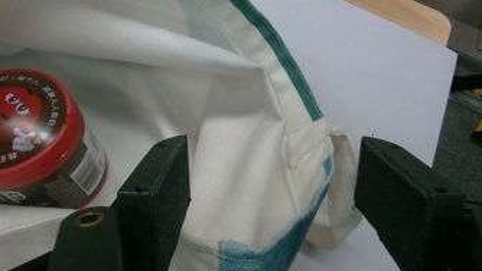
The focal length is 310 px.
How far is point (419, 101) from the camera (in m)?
0.298
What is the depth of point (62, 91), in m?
0.167
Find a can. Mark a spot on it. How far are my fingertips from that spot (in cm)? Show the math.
Where the fingertips would meet: pixel (270, 156), depth ~ 11.2 cm
Can: pixel (20, 147), depth ~ 14.8 cm
Forward = object depth - fingertip depth = 14.8 - 11.2 = 3.6 cm
Right of the fingertips ~ -11.6 cm
Down from the fingertips ~ -0.2 cm
Straight-line distance = sqrt(forward**2 + right**2 + down**2) = sqrt(3.6**2 + (-11.6)**2 + (-0.2)**2) = 12.1 cm
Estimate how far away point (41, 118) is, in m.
0.156
